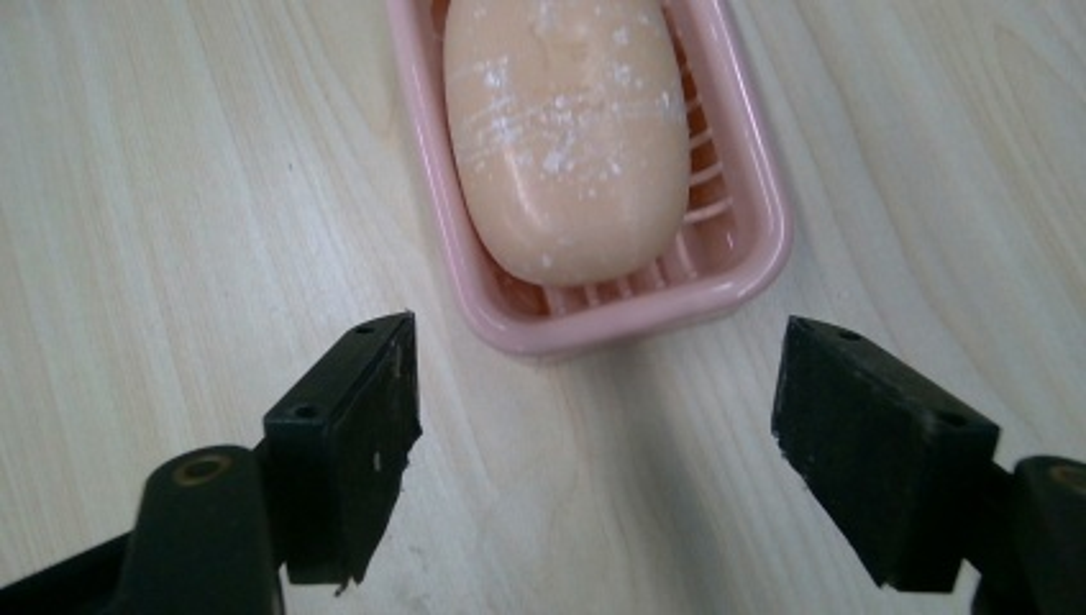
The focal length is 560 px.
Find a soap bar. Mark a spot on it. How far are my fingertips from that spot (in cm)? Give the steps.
Where the fingertips would meet: pixel (586, 339), depth ≈ 11.2 cm
Soap bar: pixel (564, 80), depth ≈ 12.9 cm
Forward = object depth - fingertip depth = 12.9 - 11.2 = 1.7 cm
Right of the fingertips ≈ -0.4 cm
Down from the fingertips ≈ -5.9 cm
Total distance = sqrt(forward^2 + right^2 + down^2) = sqrt(1.7^2 + (-0.4)^2 + (-5.9)^2) = 6.2 cm
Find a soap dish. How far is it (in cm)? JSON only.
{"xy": [721, 262], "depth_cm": 14.4}
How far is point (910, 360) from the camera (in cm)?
15.8
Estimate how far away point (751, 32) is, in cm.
17.3
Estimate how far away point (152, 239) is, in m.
0.182
